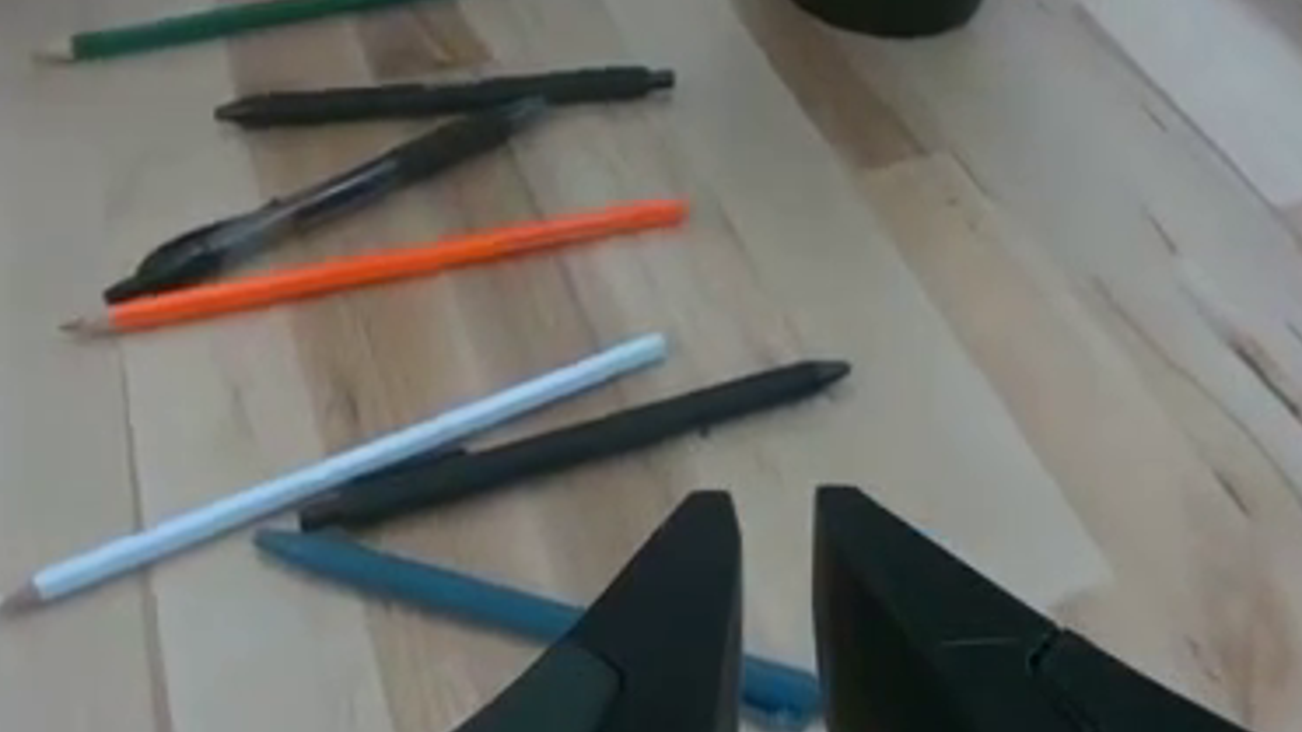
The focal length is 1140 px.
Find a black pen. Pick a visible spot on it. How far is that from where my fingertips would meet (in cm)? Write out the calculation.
Where the fingertips would meet: at (775, 525), depth: about 10.9 cm
Black pen: at (463, 478), depth: about 27.9 cm
Ahead = object depth - fingertip depth = 27.9 - 10.9 = 17.0 cm
Right of the fingertips: about -6.0 cm
Down from the fingertips: about 1.7 cm
Straight-line distance = sqrt(ahead^2 + right^2 + down^2) = sqrt(17.0^2 + (-6.0)^2 + 1.7^2) = 18.1 cm
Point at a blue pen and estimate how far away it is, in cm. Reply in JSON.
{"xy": [782, 695], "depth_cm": 25.3}
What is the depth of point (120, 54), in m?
0.37
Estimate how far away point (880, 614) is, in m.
0.08
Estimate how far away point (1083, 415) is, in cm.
31.4
